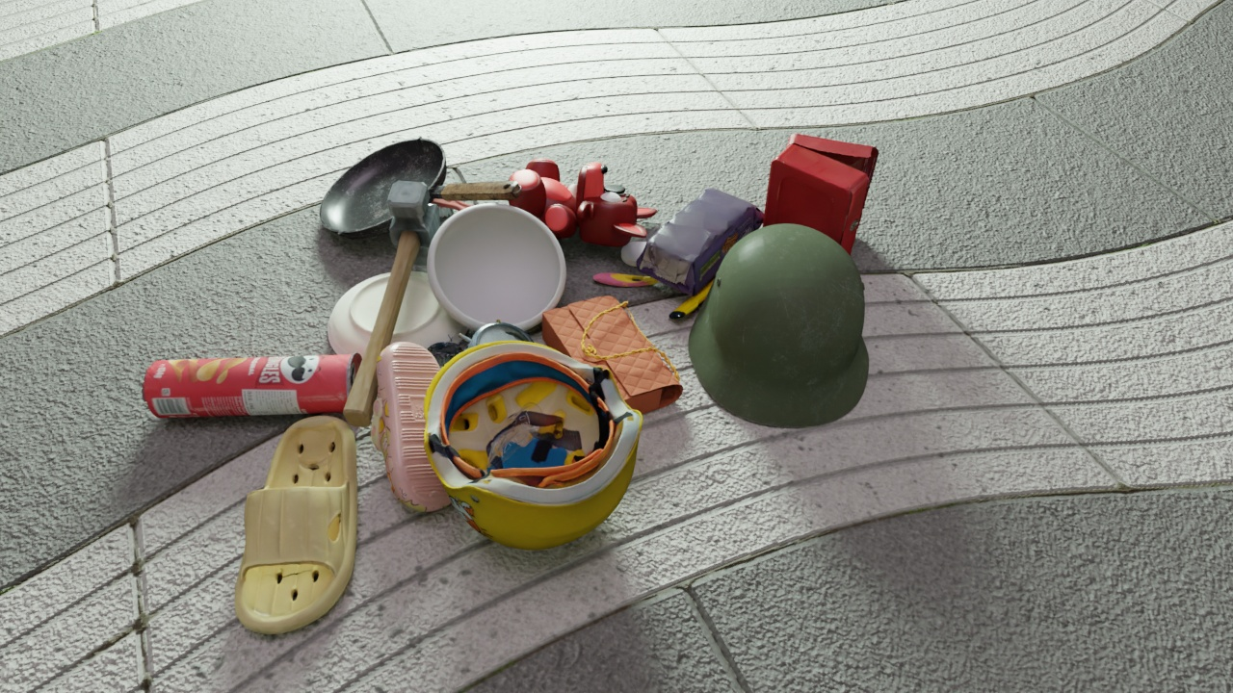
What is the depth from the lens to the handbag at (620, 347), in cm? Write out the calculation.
Edge pixels: (550, 309), (674, 402)
True size parallel to the image plane ≈ 18.9 cm
Size in pixels = √((674 − 550)² + (402 − 309)²) = 155 px
Focal length ≈ 880 px
Distance from the camera = focal length × true size / size in pixels = 880 × 18.9 / 155 = 107.3 cm
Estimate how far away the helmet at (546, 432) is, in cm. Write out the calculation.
Edge pixels: (423, 441), (639, 441)
True size parallel to the image plane ≈ 22.3 cm
Size in pixels = 639 − 423 = 216 px
Distance from the camera = focal length × true size / size in pixels = 880 × 22.3 / 216 = 90.9 cm
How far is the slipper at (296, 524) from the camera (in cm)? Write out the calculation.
Edge pixels: (312, 416), (287, 632)
True size parallel to the image plane ≈ 22.3 cm
Size in pixels = √((312 − 287)² + (632 − 416)²) = 217 px
Distance from the camera = focal length × true size / size in pixels = 880 × 22.3 / 217 = 90.4 cm
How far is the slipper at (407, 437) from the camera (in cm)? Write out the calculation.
Edge pixels: (400, 341), (413, 510)
True size parallel to the image plane ≈ 18.7 cm
Size in pixels = √((413 − 400)² + (510 − 341)²) = 169 px
Distance from the camera = focal length × true size / size in pixels = 880 × 18.7 / 169 = 97.4 cm
